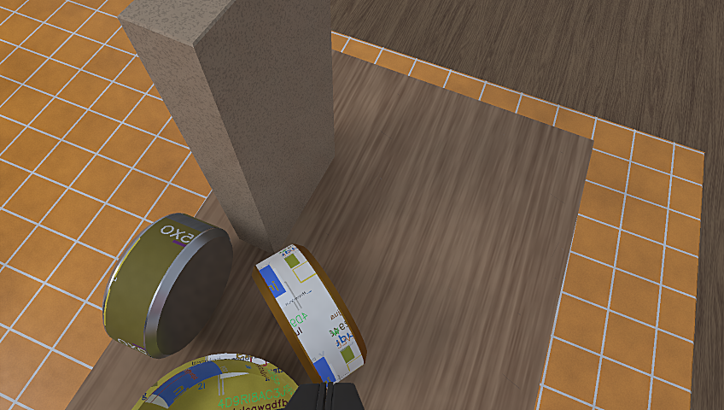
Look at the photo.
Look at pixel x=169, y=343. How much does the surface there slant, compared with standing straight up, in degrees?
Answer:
0 degrees
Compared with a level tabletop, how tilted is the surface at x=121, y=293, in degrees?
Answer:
27 degrees
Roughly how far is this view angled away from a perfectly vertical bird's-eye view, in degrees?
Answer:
27 degrees
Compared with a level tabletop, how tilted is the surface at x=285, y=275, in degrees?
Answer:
23 degrees
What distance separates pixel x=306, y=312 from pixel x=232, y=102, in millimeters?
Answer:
111 millimetres
